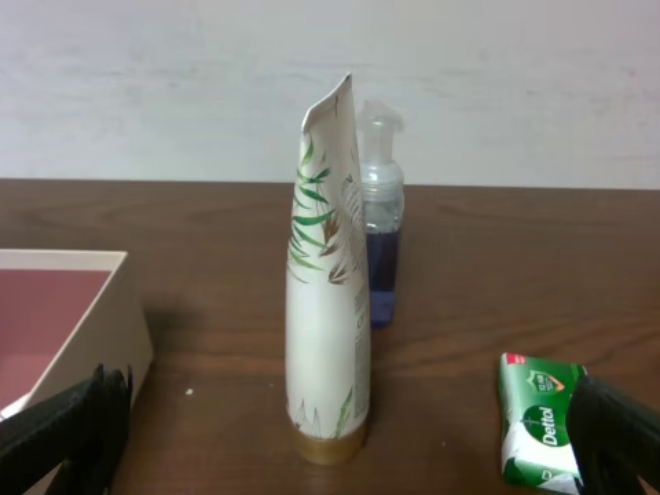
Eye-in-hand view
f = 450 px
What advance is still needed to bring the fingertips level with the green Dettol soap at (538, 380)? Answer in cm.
Close to 16 centimeters.
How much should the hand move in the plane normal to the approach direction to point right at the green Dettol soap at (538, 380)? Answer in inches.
Move 5 inches to the right and 5 inches down.
